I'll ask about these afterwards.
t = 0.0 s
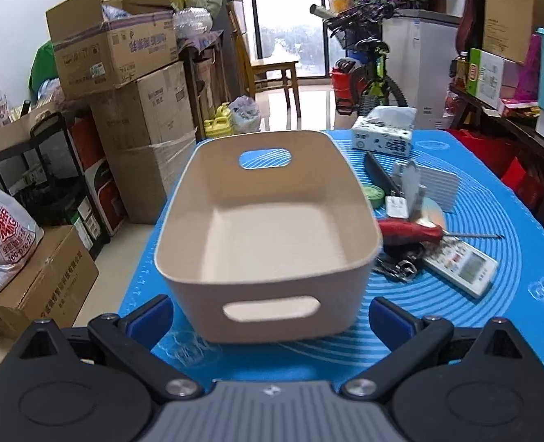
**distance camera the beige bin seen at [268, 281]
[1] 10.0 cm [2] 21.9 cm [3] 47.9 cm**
[2]

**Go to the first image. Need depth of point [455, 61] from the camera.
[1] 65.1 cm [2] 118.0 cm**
[2]

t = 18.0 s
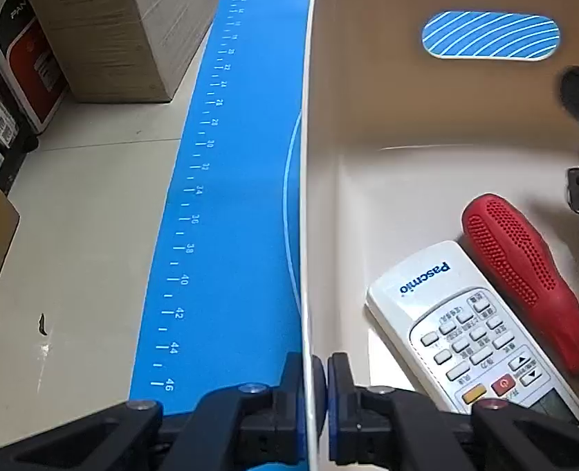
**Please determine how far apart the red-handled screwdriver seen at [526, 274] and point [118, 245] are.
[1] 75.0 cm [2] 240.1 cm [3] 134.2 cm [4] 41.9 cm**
[1]

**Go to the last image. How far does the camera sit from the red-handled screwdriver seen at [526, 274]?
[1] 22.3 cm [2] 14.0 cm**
[1]

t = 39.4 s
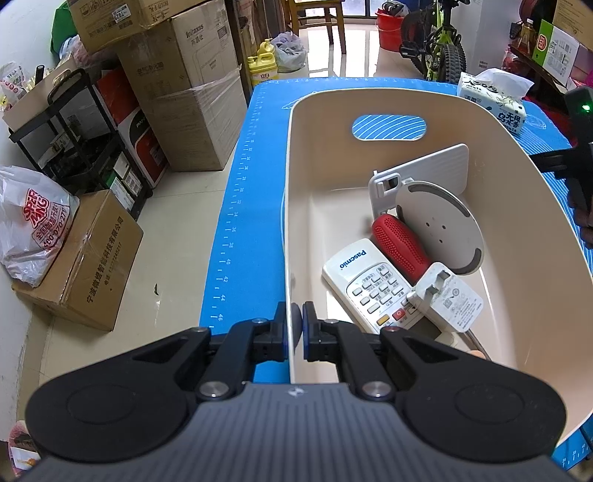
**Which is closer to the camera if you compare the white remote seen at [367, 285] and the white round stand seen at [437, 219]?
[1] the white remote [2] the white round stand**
[2]

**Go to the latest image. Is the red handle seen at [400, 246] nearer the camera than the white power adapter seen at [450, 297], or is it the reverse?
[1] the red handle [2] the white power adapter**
[2]

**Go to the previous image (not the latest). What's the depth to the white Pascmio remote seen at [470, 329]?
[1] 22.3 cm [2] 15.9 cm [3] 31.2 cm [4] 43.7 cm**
[1]

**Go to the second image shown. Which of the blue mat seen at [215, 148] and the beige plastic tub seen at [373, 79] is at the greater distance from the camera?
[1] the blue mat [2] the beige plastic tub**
[1]

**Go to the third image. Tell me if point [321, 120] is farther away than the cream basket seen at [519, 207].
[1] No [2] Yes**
[2]

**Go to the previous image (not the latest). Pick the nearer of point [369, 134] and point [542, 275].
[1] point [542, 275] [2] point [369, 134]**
[1]

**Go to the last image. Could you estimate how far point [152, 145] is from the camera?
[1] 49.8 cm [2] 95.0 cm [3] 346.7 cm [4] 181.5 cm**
[2]

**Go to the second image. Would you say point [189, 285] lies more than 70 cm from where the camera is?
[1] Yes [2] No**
[2]

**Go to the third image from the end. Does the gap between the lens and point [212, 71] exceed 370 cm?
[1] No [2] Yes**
[1]

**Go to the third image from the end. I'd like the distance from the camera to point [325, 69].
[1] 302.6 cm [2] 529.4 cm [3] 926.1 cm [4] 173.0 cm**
[1]

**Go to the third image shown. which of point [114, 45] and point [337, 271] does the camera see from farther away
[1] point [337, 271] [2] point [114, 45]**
[2]

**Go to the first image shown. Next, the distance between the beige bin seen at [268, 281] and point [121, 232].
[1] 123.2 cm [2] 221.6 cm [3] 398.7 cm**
[1]

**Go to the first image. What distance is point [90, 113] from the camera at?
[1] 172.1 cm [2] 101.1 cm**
[2]

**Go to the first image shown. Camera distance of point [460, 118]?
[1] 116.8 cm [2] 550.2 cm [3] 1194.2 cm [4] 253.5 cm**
[1]

